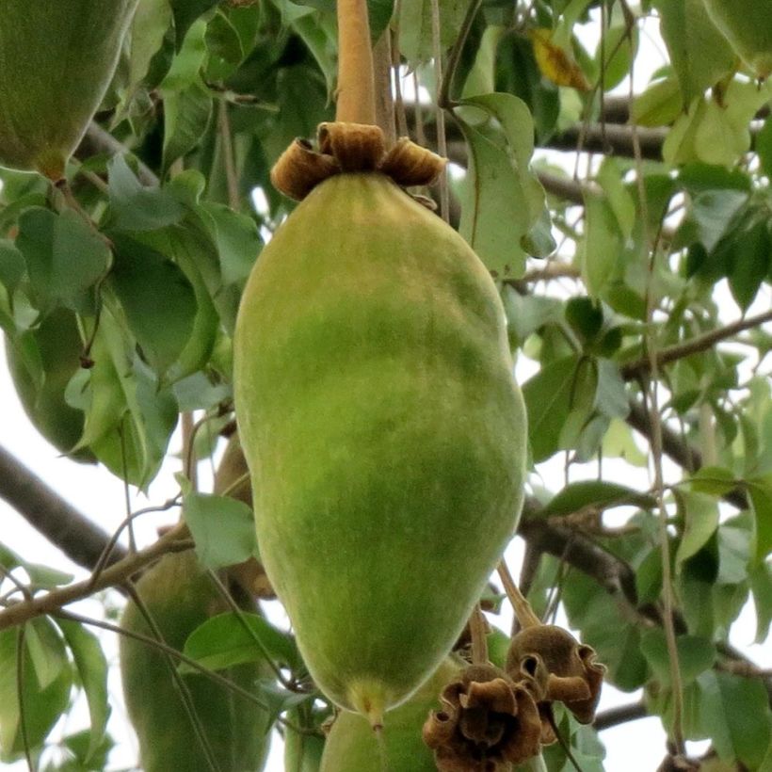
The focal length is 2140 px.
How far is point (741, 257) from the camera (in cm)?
103.0
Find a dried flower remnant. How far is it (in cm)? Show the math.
Position in the image: (555, 673)
Edges: (522, 630), (591, 721)
Size in pixels = √((591 - 522)² + (721 - 630)²) = 114 px
Physical size ≈ 3.5 cm
Depth = focal length × physical size / size in pixels = 2140 × 3.5 / 114 = 65.7 cm
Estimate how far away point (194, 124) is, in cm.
90.8
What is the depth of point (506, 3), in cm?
107.1
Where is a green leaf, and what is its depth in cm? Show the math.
Position in the image: (502, 185)
Edges: (498, 93), (504, 276)
Size in pixels = √((504 - 498)² + (276 - 93)²) = 183 px
Physical size ≈ 6.6 cm
Depth = focal length × physical size / size in pixels = 2140 × 6.6 / 183 = 77.2 cm
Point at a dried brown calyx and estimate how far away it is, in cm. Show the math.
Position in the image: (352, 159)
Edges: (275, 165), (444, 159)
Size in pixels = √((444 - 275)² + (165 - 159)²) = 169 px
Physical size ≈ 4.9 cm
Depth = focal length × physical size / size in pixels = 2140 × 4.9 / 169 = 62.0 cm
